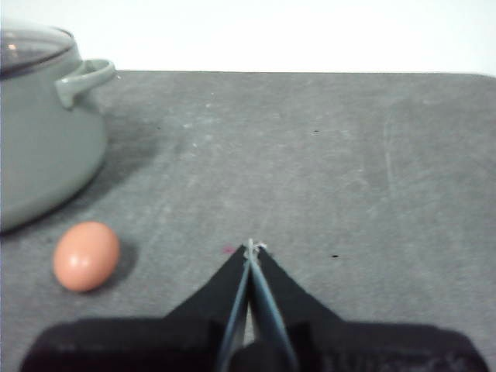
In cm, how far is the egg from the fingertips along x, y and z, given camera axes x right, y down, z forward? Positive values mean it lies in that axis's positive direction from the fingertips.

(-11.9, 2.2, 11.8)

